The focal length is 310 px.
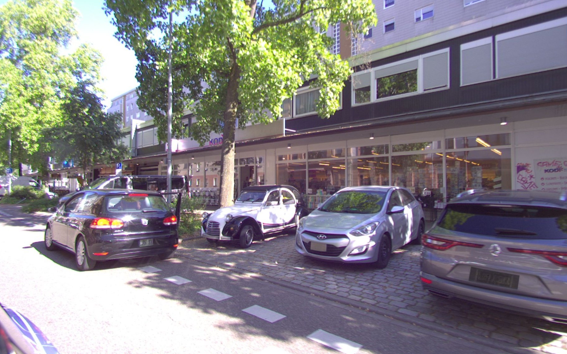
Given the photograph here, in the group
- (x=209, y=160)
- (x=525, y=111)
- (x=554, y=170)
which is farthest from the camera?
(x=209, y=160)

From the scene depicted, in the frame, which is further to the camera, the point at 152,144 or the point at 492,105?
the point at 152,144

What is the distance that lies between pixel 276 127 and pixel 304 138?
1871 mm

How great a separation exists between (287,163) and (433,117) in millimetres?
8521

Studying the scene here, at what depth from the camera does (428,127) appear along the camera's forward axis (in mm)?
11666

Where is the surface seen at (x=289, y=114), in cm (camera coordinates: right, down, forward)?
(33, -350, 1792)

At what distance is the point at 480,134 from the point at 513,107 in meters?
2.39

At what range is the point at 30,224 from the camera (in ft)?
41.4

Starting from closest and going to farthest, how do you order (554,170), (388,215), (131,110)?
(388,215) < (554,170) < (131,110)

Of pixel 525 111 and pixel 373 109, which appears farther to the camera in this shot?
pixel 373 109

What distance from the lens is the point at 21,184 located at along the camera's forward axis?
3167 centimetres

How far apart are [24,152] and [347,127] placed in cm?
3283

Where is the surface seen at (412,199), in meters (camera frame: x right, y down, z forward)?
(3.20, 0.53, 7.75)

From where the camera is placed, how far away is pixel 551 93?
10082 mm

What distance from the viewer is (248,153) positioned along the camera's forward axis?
1949cm

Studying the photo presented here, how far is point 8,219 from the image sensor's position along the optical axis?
46.2 feet

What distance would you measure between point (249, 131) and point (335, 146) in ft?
15.1

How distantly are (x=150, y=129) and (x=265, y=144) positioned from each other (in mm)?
16949

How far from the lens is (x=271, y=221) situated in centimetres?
835

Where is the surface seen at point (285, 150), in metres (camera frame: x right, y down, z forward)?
(0.12, -1.42, 17.45)

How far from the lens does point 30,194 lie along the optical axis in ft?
90.6

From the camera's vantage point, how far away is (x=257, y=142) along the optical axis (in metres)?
15.9

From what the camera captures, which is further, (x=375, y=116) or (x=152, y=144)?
(x=152, y=144)
